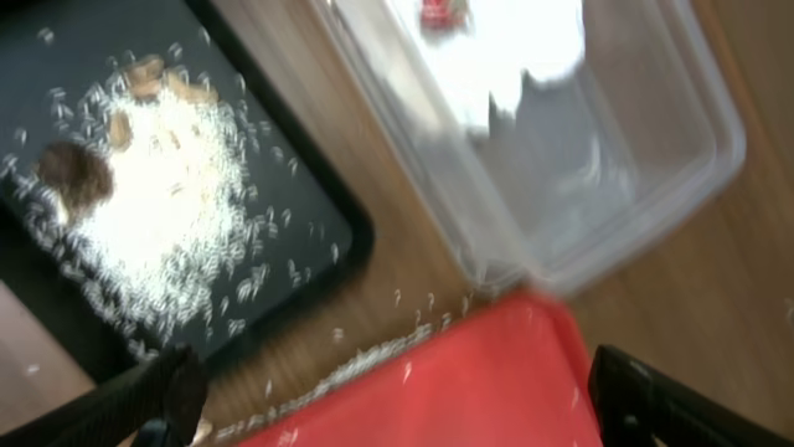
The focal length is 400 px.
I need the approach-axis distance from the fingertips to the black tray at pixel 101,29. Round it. roughly 22 centimetres
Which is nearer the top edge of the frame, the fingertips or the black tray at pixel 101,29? the black tray at pixel 101,29
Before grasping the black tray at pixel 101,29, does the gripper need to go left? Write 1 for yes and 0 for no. 1
